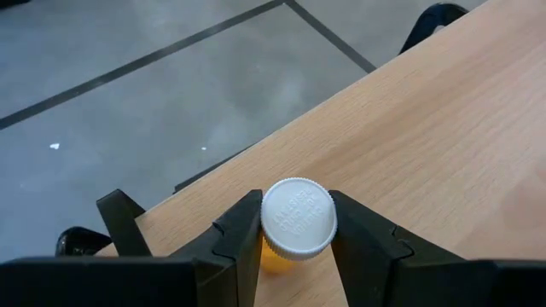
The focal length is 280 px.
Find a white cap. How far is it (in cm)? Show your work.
Position in the image: (299, 209)
Opposite edges: (299, 178), (299, 259)
Size in pixels = 259 − 178 = 81 px
True size ≈ 2.7 cm
Distance from the camera = focal length × true size ÷ size in pixels = 280 × 2.7 ÷ 81 = 9.3 cm
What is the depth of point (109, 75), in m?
1.507
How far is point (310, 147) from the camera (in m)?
0.175
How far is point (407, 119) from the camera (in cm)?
18.6
